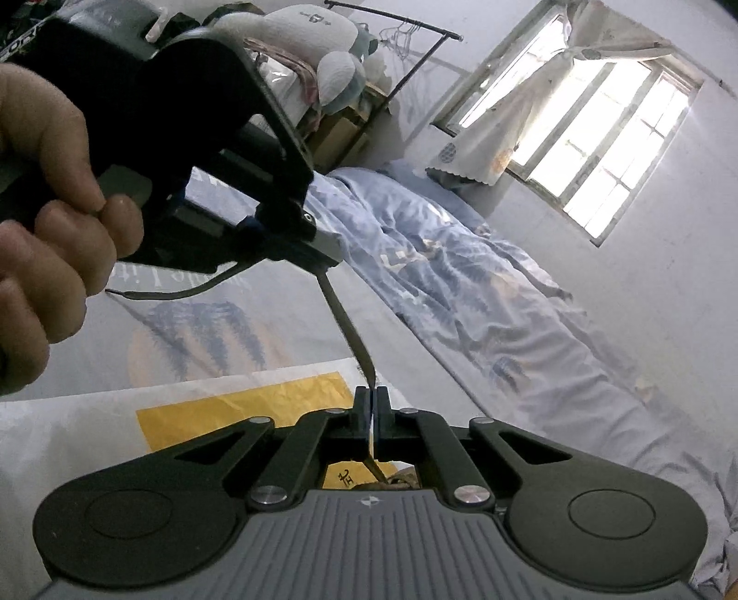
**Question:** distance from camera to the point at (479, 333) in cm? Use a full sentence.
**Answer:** The camera sees the point at (479, 333) at a depth of 73.9 cm.

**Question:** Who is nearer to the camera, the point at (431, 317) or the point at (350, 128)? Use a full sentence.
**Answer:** Checking the point at (431, 317) against the point at (350, 128), the one with less depth is the point at (431, 317).

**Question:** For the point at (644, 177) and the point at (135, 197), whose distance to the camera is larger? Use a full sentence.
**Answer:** Comparing the point at (135, 197) and the point at (644, 177), the more distant object is the point at (644, 177).

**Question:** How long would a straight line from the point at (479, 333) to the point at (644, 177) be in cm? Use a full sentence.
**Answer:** As the crow flies, the point at (479, 333) to the point at (644, 177) is 112.5 cm.

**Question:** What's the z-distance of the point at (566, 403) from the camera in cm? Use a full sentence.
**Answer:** The point at (566, 403) appears at a camera distance of 68.0 cm.

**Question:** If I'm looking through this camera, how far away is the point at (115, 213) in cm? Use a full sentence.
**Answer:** The distance from the camera to the point at (115, 213) is 8.2 cm.

